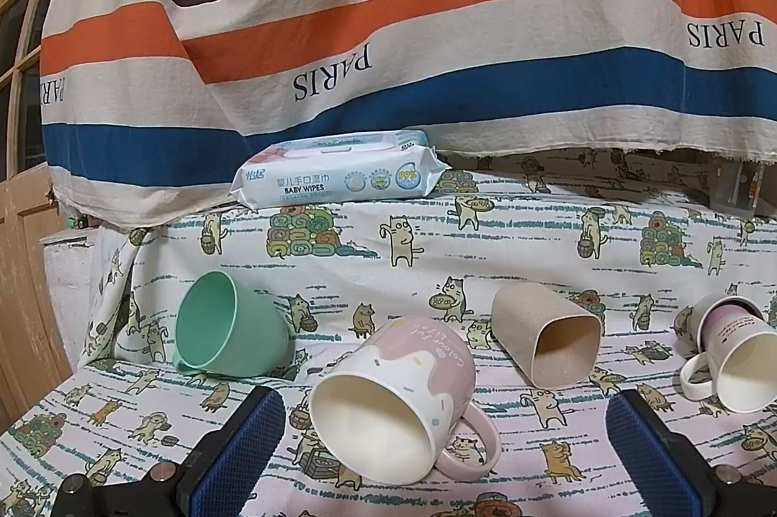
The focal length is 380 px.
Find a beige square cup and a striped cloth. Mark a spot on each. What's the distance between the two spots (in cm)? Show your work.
Beige square cup: pixel (553, 351), depth ≈ 37.1 cm
Striped cloth: pixel (229, 12), depth ≈ 29.7 cm
Gap in the image plane ≈ 50.9 cm
Depth gap = 37.1 − 29.7 = 7.4 cm
Straight-line distance = √(gap in the image plane² + depth gap²) = √(50.9² + 7.4²) = 51.4 cm
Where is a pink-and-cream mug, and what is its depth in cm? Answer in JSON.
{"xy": [388, 406], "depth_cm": 22.7}
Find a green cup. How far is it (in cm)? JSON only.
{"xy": [233, 331], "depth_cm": 27.8}
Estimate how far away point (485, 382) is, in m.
0.328
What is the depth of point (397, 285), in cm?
38.2
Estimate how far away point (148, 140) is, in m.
0.295
